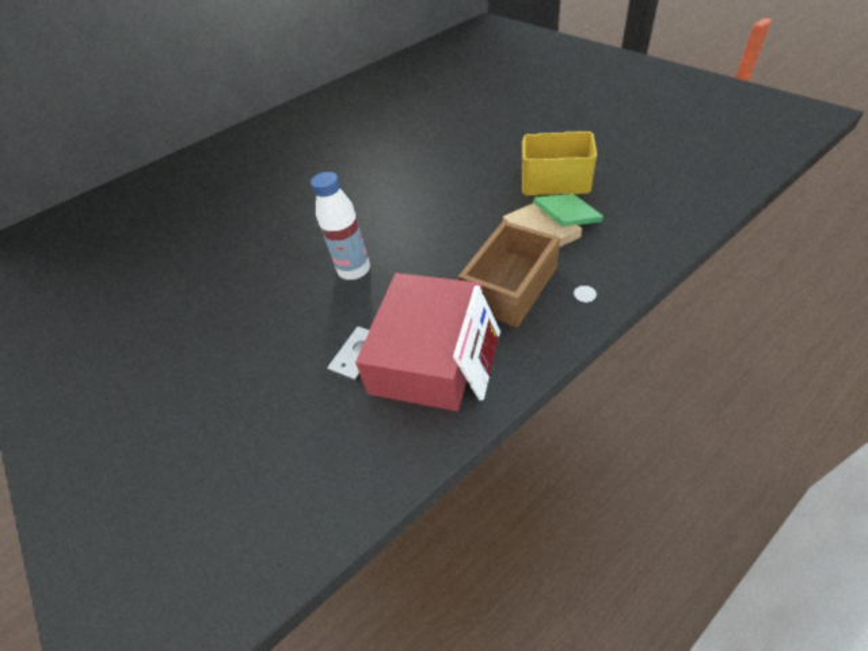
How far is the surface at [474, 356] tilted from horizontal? 73 degrees
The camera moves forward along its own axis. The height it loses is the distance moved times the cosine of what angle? 40 degrees
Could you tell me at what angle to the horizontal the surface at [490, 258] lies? 88 degrees
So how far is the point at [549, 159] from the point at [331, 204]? 30.8 cm
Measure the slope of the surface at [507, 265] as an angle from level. 1 degree
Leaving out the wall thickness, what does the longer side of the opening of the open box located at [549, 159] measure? 9.3 cm
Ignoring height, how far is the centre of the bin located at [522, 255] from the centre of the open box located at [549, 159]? 22.9 cm
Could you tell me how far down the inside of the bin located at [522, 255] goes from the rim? 4.3 cm
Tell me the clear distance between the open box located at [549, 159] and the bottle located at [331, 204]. 25.1 cm
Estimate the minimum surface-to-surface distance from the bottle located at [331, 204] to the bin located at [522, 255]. 14.3 cm
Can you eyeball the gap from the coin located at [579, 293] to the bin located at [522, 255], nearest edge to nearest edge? 3.5 cm
